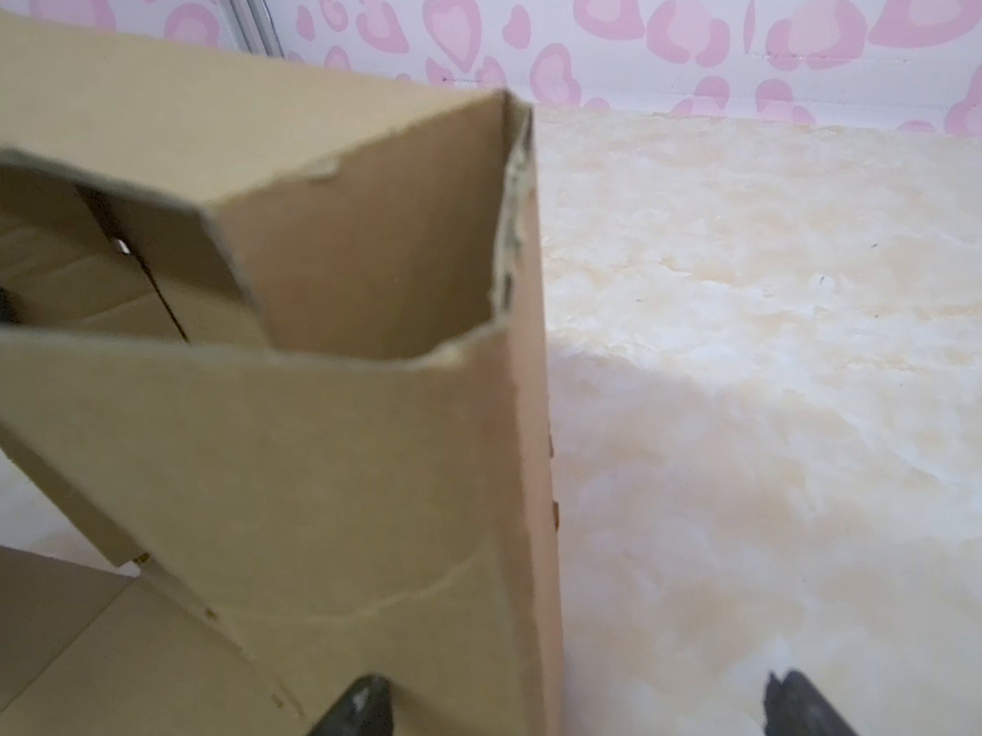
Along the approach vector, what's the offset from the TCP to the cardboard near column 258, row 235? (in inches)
around 0.3 inches

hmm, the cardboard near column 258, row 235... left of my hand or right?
left

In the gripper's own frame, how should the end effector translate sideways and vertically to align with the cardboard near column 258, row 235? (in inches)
1.5 inches left; 2.8 inches up

